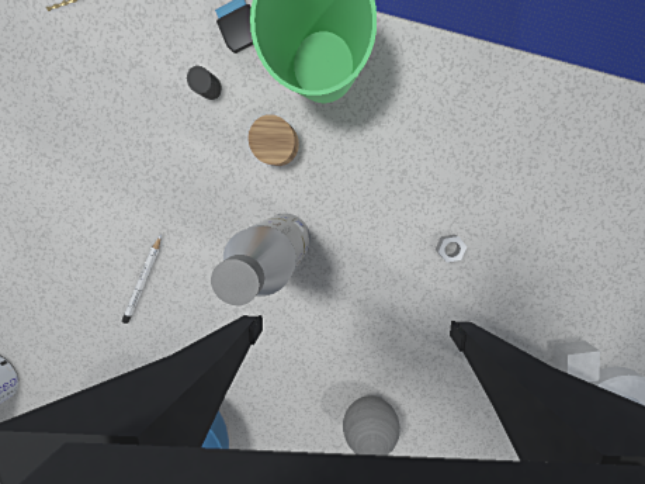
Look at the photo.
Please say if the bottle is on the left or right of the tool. left
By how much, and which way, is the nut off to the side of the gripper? Approximately 9.7 centimetres right.
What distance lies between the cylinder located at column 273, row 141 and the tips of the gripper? The gap is 22.3 centimetres.
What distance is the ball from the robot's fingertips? Close to 24.8 centimetres.
